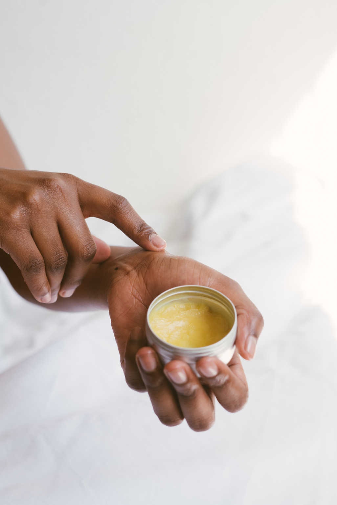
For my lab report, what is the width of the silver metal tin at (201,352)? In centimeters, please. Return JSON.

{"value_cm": 6.7}

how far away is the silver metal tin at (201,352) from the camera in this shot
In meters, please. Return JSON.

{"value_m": 0.355}

